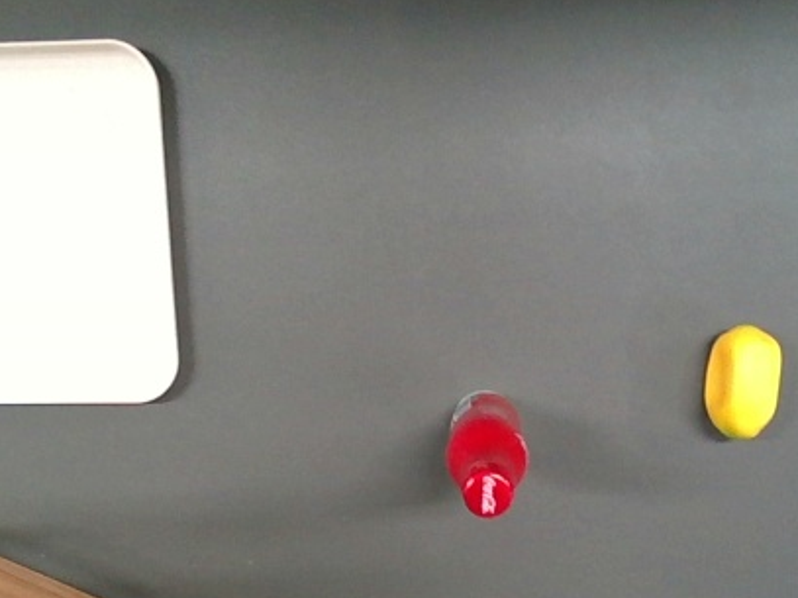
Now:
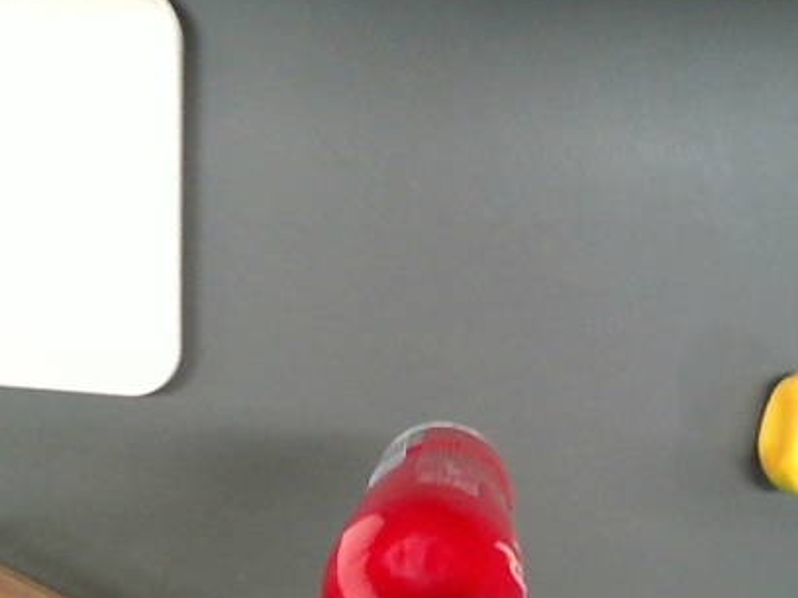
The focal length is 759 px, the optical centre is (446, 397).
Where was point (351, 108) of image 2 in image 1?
[310, 134]
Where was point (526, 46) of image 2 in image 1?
[456, 64]
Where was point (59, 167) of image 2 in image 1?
[61, 209]
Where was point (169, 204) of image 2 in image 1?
[158, 233]
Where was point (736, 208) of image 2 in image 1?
[659, 188]
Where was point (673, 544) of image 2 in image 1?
[640, 499]
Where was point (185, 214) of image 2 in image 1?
[173, 240]
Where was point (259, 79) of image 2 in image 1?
[228, 116]
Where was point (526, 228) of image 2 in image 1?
[474, 223]
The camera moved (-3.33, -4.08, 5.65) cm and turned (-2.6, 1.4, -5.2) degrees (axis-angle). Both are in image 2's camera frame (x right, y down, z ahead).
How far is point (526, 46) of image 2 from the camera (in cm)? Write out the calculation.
In image 1: (456, 64)
Lens distortion: small
With the camera's turn undone = (456, 64) rotated by (2.6, -1.4, 5.2) degrees = (470, 24)
Disparity in x = 470 - 526 = -56 px
Pixels from centre = 470 - 446 = 24 px
Depth = (focal length * move right - pixels from centre * move ahead) / disparity = (759 * (-3.33) - 24 * 5.65) / (-56) = (-2527.47 - 135.6) / (-56) = -2663.07 / (-56) = 47.6 cm
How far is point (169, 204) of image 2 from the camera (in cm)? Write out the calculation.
In image 1: (158, 233)
Lens distortion: small
With the camera's turn undone = (158, 233) rotated by (2.6, -1.4, 5.2) degrees = (151, 168)
Disparity in y = 168 - 204 = -36 px
Pixels from centre = 168 - 397 = -229 px
Depth = (focal length * move down - pixels from centre * move ahead) / disparity = (759 * (-4.08) - (-229) * 5.65) / (-36) = (-3096.72 - (-1293.85)) / (-36) = -1802.87 / (-36) = 50.1 cm
